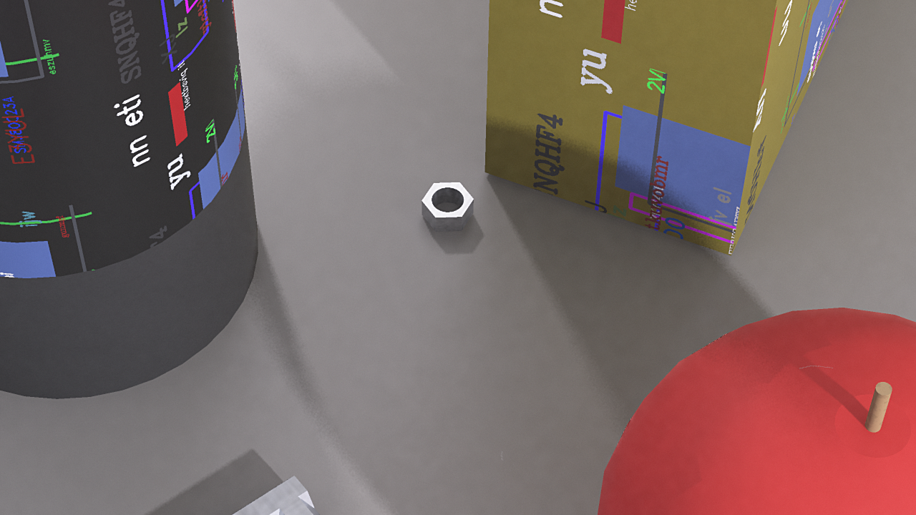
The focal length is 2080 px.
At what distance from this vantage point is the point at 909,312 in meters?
0.43

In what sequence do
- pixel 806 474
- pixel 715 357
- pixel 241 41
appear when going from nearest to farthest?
pixel 806 474 < pixel 715 357 < pixel 241 41

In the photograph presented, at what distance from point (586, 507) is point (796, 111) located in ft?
0.37

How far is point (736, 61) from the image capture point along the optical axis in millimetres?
399

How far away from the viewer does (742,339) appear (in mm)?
349

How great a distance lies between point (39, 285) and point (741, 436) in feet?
0.46

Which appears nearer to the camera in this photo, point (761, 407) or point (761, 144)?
point (761, 407)

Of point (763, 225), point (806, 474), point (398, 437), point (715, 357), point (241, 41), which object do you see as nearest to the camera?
point (806, 474)

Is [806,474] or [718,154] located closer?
[806,474]

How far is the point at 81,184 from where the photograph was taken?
370 millimetres

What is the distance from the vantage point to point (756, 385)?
334mm

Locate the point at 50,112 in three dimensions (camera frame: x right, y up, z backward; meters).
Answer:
(-0.069, 0.025, -0.354)

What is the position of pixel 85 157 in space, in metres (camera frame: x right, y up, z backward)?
(-0.065, 0.018, -0.366)

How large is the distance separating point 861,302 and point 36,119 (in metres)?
0.18

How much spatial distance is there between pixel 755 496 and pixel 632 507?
0.079 ft

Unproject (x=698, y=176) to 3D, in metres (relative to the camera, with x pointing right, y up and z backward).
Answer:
(0.049, 0.017, -0.428)

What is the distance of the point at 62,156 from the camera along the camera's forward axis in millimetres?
363

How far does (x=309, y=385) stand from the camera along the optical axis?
0.42 meters

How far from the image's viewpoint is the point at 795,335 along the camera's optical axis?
343 millimetres

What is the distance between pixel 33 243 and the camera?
380 millimetres

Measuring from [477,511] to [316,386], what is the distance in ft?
0.14

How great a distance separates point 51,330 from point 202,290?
3.1 cm
